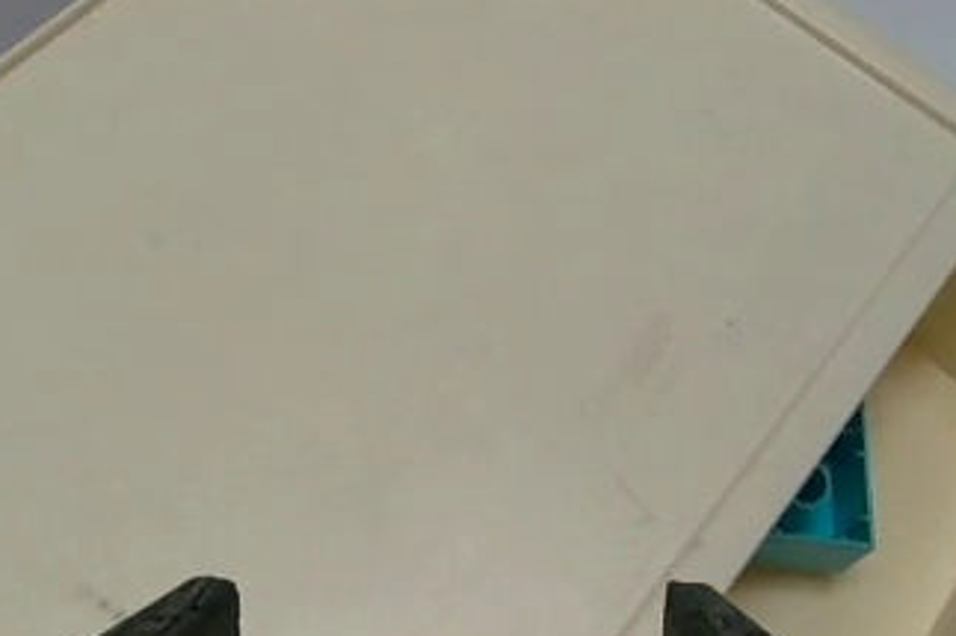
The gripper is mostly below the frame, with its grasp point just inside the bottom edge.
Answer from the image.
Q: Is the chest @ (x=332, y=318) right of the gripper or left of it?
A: Should be left.
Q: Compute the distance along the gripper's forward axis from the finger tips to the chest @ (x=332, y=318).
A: About 7.4 centimetres.
